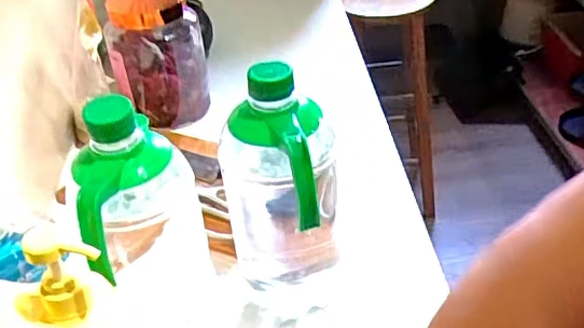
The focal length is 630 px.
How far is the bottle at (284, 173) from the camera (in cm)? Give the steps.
Endpoints: (266, 61), (292, 283)
True span ≈ 22.1 cm
Apparent span = √((292 - 266)² + (283 - 61)²) = 224 px
Depth = focal length · true span / apparent span = 630 · 22.1 / 224 = 62.2 cm
